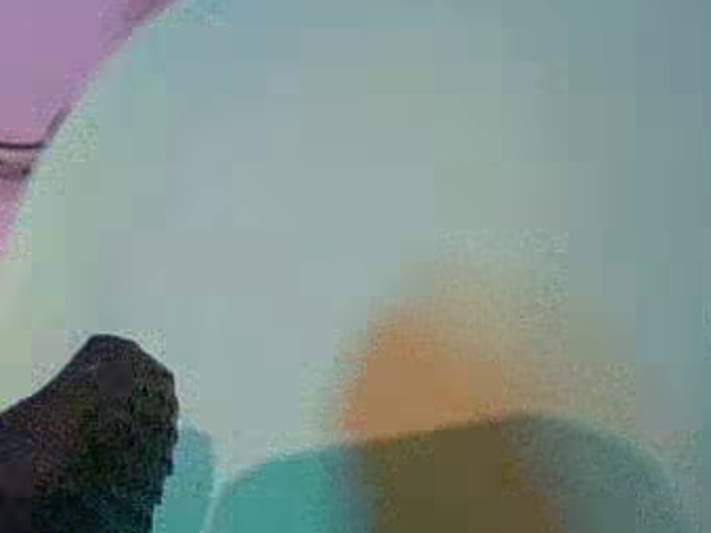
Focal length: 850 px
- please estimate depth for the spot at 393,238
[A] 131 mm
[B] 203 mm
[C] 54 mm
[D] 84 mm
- [A] 131 mm
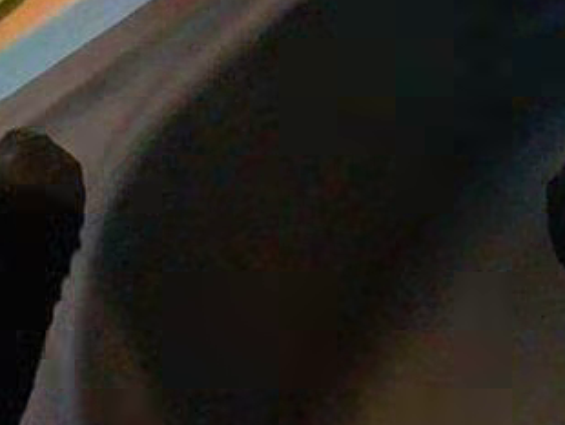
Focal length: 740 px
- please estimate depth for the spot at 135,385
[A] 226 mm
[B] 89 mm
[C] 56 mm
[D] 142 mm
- [D] 142 mm
